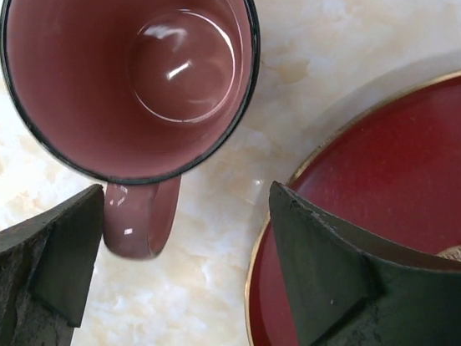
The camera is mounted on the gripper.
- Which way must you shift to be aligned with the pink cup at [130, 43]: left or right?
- Left, no doubt.
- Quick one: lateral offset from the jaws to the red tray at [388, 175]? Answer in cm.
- Estimate: 12.8 centimetres right.
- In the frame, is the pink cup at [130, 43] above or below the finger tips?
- The pink cup at [130, 43] appears above the finger tips in the frame.
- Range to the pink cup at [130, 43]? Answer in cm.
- I'd say 19.5 centimetres.
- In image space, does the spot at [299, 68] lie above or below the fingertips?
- In the photo, the spot at [299, 68] is above the fingertips.
